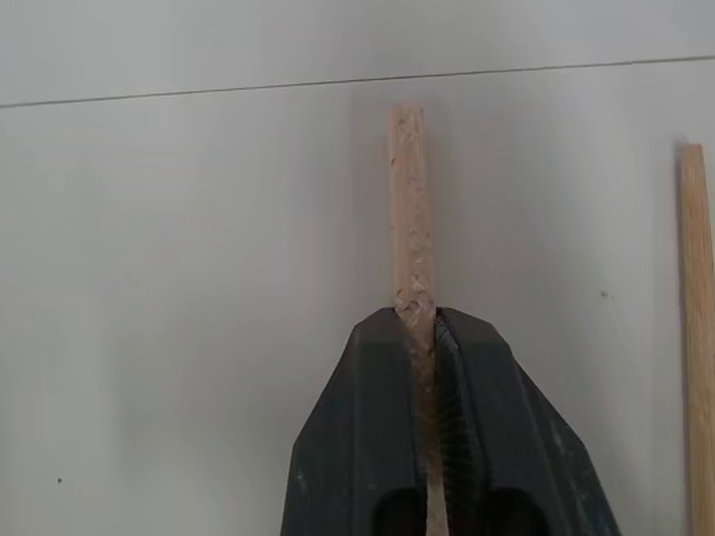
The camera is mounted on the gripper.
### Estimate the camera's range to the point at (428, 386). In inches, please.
3.4

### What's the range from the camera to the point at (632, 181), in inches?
4.7

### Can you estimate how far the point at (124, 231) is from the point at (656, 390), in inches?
4.6

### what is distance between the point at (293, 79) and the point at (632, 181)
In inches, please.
3.2

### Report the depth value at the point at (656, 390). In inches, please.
4.3

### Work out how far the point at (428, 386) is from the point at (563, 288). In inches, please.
1.8

